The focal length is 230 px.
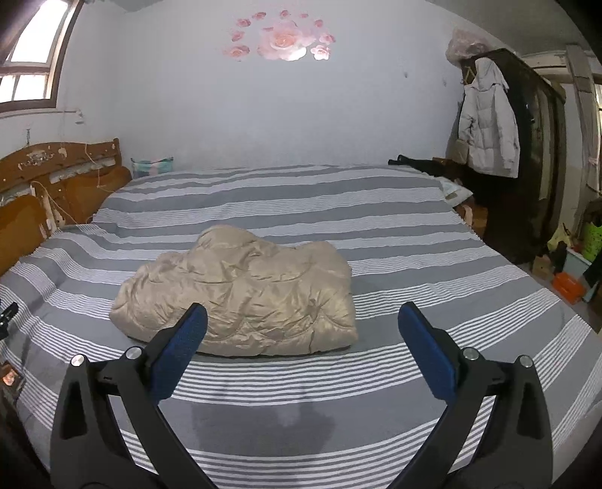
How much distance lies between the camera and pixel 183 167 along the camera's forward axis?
1578mm

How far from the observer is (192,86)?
1345mm

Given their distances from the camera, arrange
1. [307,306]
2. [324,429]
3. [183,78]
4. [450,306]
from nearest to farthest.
[324,429] → [307,306] → [450,306] → [183,78]

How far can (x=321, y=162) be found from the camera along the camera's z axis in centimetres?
165.4

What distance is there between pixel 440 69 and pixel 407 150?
0.91 m

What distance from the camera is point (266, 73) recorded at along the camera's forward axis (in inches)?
54.06

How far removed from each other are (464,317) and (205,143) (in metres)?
1.80

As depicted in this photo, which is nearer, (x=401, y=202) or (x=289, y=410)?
(x=289, y=410)

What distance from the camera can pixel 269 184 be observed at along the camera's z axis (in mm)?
1154

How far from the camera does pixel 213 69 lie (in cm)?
130.9

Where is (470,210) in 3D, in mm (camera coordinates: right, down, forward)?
(1255, -227, 1391)

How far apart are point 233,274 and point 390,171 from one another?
1.14 m

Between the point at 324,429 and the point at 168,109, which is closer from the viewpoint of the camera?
the point at 324,429

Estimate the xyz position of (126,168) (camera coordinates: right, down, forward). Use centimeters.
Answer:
(-148.3, -61.2, 148.9)

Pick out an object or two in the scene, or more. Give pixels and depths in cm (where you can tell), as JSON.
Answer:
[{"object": "dark wardrobe", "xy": [534, 158]}, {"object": "white puffer jacket", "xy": [489, 124]}, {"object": "beige quilted padded garment", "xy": [241, 293], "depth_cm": 34.9}]

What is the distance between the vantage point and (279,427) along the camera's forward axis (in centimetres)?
23.4

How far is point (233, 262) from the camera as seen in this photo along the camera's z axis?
15.53 inches

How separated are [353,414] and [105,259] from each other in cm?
101.7
